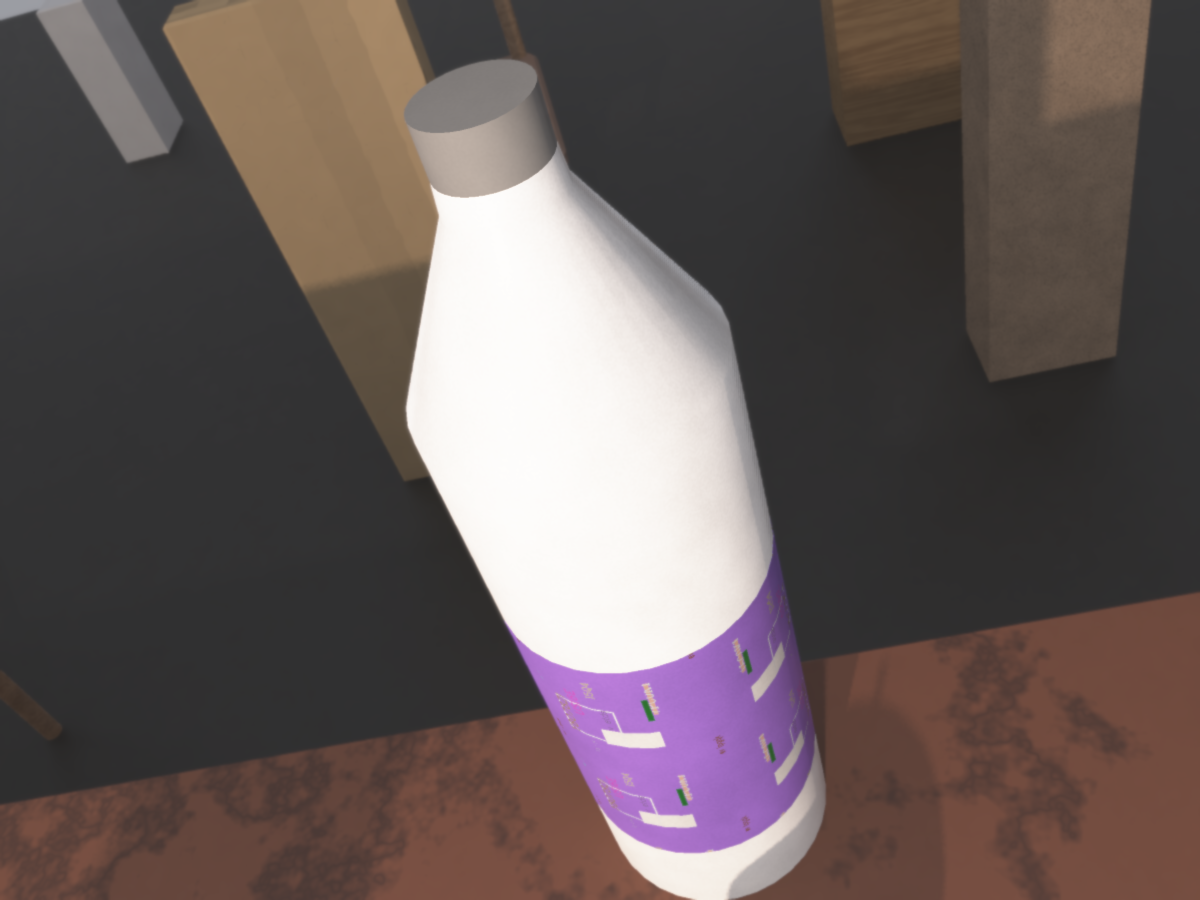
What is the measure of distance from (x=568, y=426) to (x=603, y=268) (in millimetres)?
37

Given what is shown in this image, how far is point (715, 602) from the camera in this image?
30.8 cm

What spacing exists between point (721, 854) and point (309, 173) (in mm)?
1328

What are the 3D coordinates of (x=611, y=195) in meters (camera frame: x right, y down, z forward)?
(0.025, -0.558, 2.454)

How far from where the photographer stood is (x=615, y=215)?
26.6cm

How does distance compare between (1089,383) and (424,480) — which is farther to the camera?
(424,480)

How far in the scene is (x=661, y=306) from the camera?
0.870 feet

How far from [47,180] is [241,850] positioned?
3.269 metres

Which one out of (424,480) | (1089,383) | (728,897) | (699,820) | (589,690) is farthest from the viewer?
(424,480)

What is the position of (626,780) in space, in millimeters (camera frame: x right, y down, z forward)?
(9, 108, 365)

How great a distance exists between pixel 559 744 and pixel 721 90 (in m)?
2.406

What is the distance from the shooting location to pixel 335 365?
7.409ft

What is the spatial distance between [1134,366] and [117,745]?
166.7cm

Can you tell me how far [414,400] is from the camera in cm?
28.5

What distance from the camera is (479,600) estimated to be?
1729 mm

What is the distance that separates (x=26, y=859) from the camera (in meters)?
0.512

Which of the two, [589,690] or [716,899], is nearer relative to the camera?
[589,690]

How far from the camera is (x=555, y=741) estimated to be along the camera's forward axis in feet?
1.600

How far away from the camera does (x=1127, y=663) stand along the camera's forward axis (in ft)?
1.471

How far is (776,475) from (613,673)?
1.469 metres

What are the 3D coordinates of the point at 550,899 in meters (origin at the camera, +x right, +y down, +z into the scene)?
(-0.019, 0.176, 0.438)

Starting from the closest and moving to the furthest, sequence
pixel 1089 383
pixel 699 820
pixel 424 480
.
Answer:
1. pixel 699 820
2. pixel 1089 383
3. pixel 424 480
